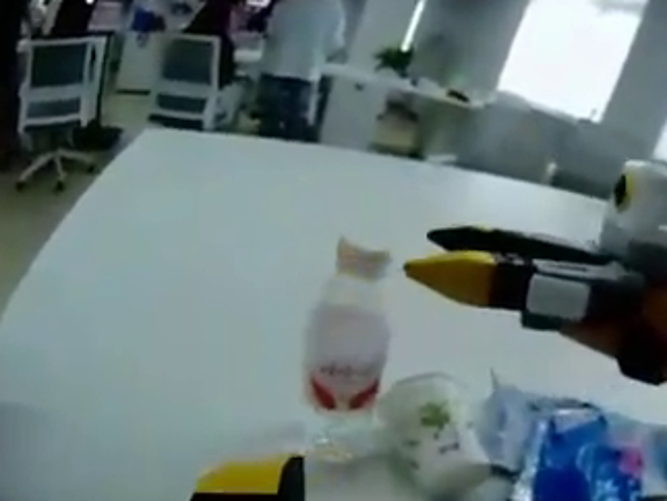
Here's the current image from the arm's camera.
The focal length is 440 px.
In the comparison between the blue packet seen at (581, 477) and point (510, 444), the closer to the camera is the blue packet seen at (581, 477).
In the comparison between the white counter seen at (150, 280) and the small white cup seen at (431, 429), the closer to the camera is the small white cup.
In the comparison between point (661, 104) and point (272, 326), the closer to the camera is point (272, 326).
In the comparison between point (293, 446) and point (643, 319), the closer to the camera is point (643, 319).
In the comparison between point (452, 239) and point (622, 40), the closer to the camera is point (452, 239).
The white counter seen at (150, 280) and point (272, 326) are 165 millimetres apart.
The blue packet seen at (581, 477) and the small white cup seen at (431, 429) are 125 millimetres apart.
